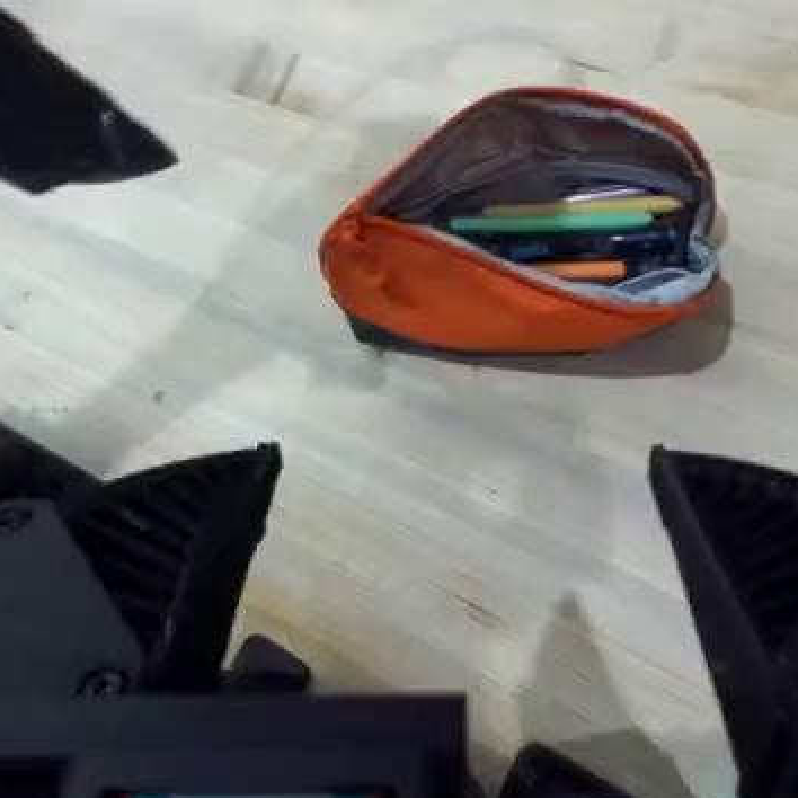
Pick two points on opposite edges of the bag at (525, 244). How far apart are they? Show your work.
Real size ≈ 16.0 cm
Edge pixels: (525, 86), (525, 370)
Size in the image = 370 − 86 = 284 px
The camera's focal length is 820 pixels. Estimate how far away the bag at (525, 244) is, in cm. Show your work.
Depth = focal length × real size / size in the image = 820 × 16.0 / 284 = 46.2 cm
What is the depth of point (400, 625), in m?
0.466
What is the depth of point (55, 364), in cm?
58.4
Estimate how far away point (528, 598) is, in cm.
45.0
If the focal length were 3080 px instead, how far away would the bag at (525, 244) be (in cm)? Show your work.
Depth = focal length × real size / size in the image = 3080 × 16.0 / 284 = 173.5 cm
